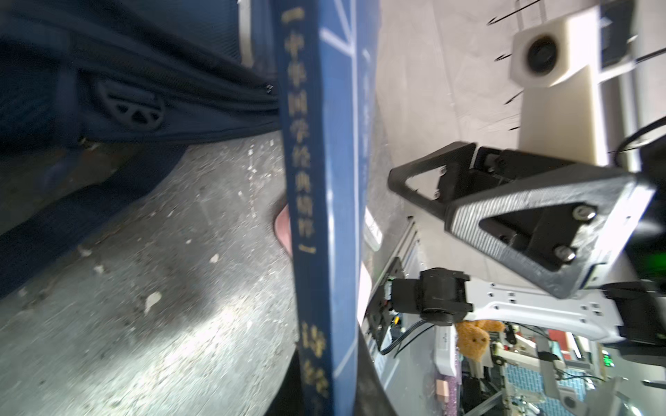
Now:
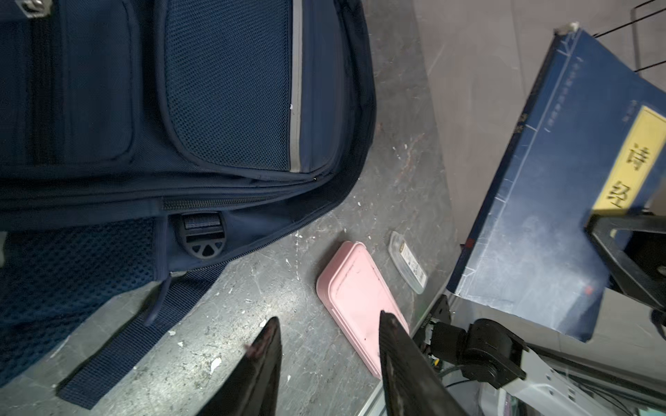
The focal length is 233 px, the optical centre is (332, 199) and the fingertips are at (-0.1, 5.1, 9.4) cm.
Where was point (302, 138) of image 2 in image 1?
[253, 34]
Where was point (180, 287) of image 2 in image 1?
[99, 192]
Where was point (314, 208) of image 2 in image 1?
[269, 120]
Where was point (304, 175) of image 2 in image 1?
[257, 72]
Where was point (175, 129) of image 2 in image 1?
out of view
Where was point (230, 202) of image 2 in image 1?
[170, 79]
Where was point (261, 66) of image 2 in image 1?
out of view
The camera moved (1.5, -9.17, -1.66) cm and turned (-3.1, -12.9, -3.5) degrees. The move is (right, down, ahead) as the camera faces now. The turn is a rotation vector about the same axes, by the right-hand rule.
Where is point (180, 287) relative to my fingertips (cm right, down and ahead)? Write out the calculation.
In image 1: (99, 192)
Lens distortion: small
Without the rotation = (99, 192) rotated by (3.1, 12.9, 3.5) degrees = (186, 171)
Shift in y = 171 - 287 = -116 px
Pixels from centre = 171 - 199 = -28 px
Depth = (focal length * move down - pixels from centre * move ahead) / shift = (233 * (-9.17) - (-28) * (-1.66)) / (-116) = (-2136.61 - 46.48) / (-116) = -2183.09 / (-116) = 18.8 cm
Right of the camera ~ -12.2 cm
Down from the camera ~ 6.7 cm
Offset = (right, down, depth) - fingertips = (-12.2, 6.7, 18.8) - (-0.1, 5.1, 9.4) = (-12.1, 1.6, 9.4) cm
Between the fingers? no
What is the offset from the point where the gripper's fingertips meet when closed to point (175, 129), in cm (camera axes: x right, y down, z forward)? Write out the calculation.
In image 1: out of view, so can't triangulate
Estimated depth ~ 15.9 cm
Right of the camera ~ -10.7 cm
Down from the camera ~ -4.5 cm
Offset = (right, down, depth) - fingertips = (-10.7, -4.5, 15.9) - (-0.1, 5.1, 9.4) = (-10.6, -9.6, 6.5) cm
Between the fingers? no
